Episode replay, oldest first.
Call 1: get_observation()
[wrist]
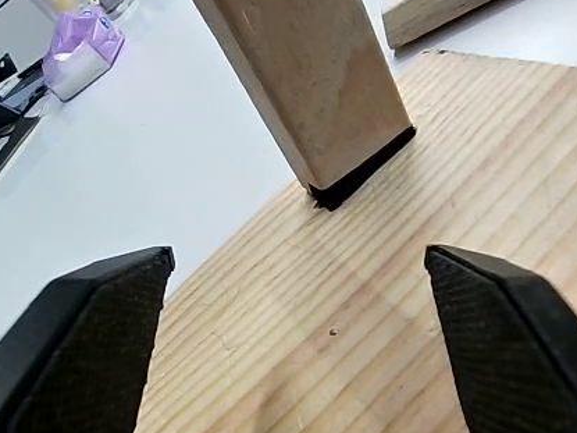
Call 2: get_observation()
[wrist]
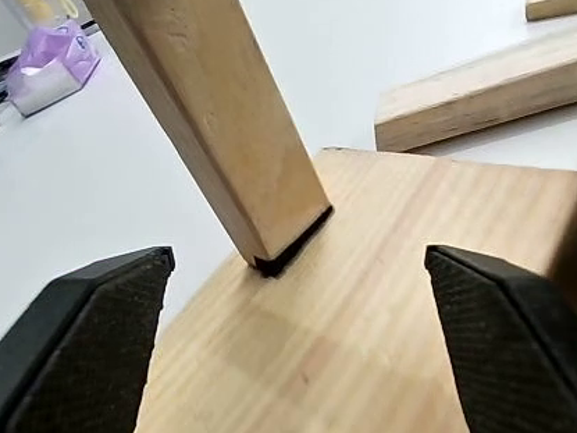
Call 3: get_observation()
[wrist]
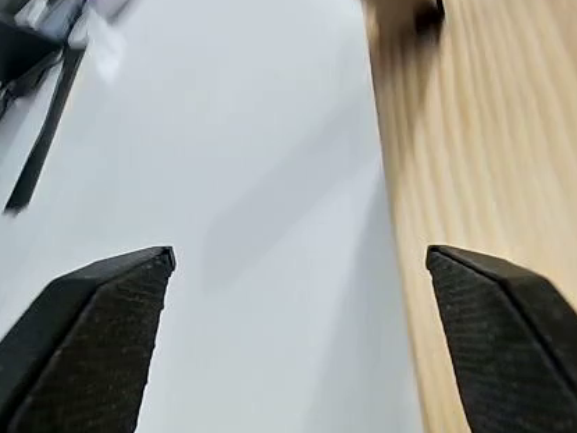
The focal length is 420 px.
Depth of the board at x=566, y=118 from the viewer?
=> 0.127 m
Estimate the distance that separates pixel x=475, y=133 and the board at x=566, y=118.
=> 0.026 m
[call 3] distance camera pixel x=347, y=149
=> 0.186 m
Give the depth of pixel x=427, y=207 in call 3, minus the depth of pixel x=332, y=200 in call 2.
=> -0.047 m
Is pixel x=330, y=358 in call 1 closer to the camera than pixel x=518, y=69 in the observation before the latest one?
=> Yes
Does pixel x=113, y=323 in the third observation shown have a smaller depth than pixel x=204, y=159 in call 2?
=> Yes
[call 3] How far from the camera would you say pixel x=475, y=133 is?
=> 0.145 m
